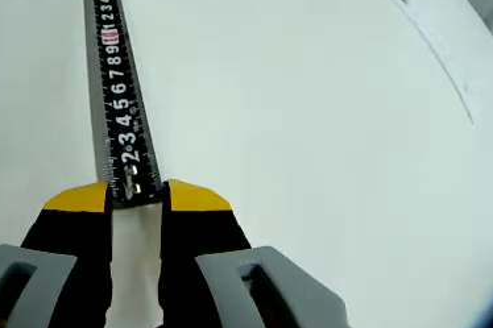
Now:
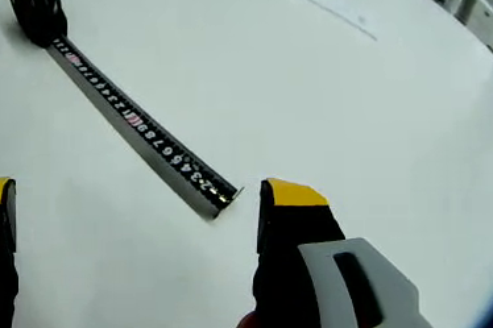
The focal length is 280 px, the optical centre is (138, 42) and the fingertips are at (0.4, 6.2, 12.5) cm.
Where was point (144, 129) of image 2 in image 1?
[112, 53]
